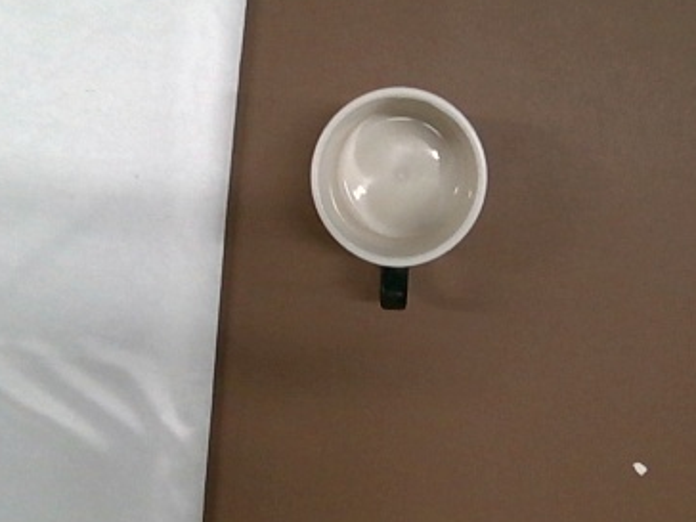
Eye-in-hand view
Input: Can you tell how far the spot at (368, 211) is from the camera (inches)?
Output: 19.3 in.
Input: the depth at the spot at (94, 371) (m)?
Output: 0.524 m.
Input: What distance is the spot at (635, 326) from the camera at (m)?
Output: 0.485 m.
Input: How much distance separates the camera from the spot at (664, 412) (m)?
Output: 0.491 m.
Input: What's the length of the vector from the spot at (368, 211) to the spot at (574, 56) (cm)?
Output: 16.2 cm.
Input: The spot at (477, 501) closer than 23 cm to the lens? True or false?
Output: False.
